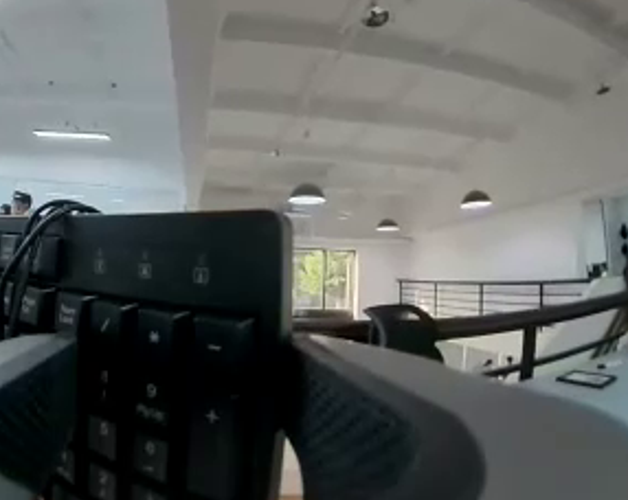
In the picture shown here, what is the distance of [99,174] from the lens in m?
4.65

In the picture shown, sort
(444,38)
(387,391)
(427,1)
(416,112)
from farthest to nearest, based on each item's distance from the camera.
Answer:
(416,112) → (444,38) → (427,1) → (387,391)

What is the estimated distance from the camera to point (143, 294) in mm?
100

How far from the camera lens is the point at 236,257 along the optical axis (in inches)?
3.98

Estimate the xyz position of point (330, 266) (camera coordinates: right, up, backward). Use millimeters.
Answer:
(391, -389, -8285)

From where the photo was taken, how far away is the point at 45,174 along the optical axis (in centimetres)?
419.7

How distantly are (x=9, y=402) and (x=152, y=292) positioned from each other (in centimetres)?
5.4

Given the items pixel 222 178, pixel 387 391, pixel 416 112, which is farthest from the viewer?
pixel 222 178

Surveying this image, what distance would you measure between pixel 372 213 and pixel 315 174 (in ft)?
6.76

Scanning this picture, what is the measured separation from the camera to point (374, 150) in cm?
607.4

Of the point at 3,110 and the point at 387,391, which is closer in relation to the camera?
the point at 387,391

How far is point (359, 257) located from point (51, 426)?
328.83 inches

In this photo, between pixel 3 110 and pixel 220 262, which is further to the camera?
pixel 3 110

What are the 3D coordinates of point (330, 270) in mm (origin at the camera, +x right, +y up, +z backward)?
(392, -492, -8291)

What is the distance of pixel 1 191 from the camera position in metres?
3.82

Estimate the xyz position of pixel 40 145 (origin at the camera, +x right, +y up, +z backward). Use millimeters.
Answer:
(-4509, 1648, -4051)

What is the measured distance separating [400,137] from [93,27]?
4948mm

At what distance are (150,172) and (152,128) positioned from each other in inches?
30.74

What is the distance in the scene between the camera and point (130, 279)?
3.93 inches

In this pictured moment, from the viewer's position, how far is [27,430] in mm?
66

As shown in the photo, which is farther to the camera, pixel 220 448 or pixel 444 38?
pixel 444 38

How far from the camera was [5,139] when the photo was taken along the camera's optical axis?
145.86 inches

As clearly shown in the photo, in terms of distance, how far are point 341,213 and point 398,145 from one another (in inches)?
97.37
